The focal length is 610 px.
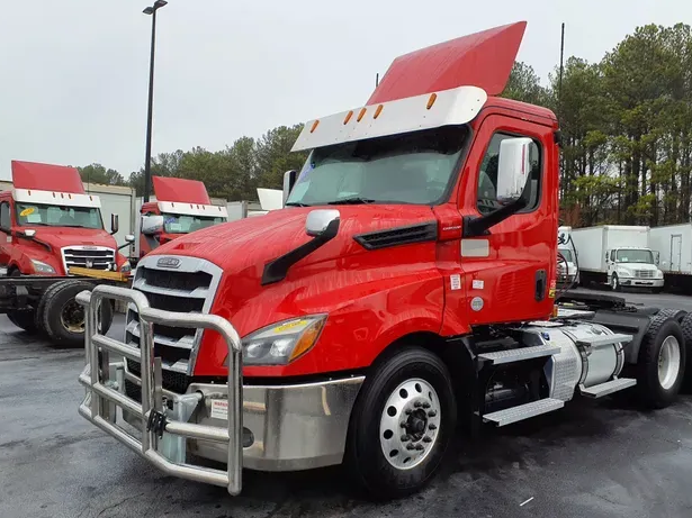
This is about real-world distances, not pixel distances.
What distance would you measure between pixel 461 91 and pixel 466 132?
281mm

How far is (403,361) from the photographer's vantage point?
3.67 meters

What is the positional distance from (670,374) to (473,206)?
3.60 metres

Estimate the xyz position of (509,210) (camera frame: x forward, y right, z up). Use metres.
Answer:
(4.22, 1.14, 0.34)

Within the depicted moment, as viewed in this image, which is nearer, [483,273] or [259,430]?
[259,430]

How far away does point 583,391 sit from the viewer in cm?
515

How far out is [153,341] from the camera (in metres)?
3.37

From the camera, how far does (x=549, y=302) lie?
494 centimetres

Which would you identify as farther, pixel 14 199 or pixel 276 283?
pixel 14 199

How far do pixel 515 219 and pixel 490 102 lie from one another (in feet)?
2.91

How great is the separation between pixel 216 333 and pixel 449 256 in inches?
65.8

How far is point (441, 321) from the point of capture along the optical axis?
3.91 meters

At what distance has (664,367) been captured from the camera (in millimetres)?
6307

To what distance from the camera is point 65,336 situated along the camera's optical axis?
9118 mm

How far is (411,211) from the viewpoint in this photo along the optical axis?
402 centimetres

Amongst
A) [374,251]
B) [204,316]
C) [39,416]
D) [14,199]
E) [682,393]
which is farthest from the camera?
[14,199]

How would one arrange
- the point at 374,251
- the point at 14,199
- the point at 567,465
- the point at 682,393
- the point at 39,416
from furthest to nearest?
1. the point at 14,199
2. the point at 682,393
3. the point at 39,416
4. the point at 567,465
5. the point at 374,251

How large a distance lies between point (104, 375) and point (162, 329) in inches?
25.6

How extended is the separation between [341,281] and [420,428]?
3.45 ft

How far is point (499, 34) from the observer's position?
487 cm

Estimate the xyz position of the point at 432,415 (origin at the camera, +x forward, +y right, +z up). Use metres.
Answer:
(3.87, 0.55, -1.00)

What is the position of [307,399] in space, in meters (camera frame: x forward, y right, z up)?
(3.27, -0.21, -0.76)

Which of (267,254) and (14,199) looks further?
(14,199)
